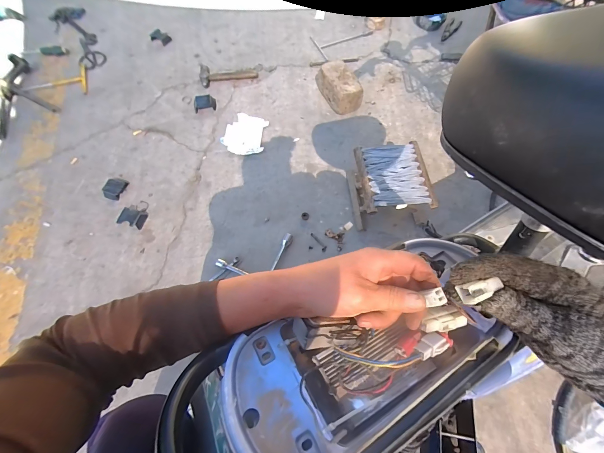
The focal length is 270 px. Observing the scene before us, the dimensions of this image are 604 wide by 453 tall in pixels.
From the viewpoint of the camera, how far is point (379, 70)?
1195 mm

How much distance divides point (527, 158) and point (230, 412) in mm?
288

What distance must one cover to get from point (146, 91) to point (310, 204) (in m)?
0.932

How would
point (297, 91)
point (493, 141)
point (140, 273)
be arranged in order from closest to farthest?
1. point (493, 141)
2. point (140, 273)
3. point (297, 91)

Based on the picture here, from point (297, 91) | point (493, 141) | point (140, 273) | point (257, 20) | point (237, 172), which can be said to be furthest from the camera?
point (257, 20)

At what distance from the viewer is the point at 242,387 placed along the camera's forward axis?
24.4cm

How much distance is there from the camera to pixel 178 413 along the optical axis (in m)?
0.218

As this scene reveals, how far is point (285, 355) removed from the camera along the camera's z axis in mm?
262

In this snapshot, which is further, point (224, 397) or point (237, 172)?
point (237, 172)

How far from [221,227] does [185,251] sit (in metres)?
0.137

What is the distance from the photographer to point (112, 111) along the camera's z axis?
3.754 feet

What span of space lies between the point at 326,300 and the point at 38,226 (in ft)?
3.624

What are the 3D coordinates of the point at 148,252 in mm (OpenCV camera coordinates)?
(-501, 86, 870)

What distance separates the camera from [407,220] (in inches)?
35.89

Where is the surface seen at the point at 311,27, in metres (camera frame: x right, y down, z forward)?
(0.047, -0.979, 1.308)

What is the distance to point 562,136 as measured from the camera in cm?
14.5

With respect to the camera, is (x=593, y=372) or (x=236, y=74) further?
(x=236, y=74)

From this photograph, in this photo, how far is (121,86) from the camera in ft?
3.978

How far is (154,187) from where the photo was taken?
3.242 feet

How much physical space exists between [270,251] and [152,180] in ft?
1.775

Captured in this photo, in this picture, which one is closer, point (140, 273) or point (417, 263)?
point (417, 263)

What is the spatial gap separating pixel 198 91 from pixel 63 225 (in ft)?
2.421

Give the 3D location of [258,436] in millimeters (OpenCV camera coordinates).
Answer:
(-36, 172, 219)
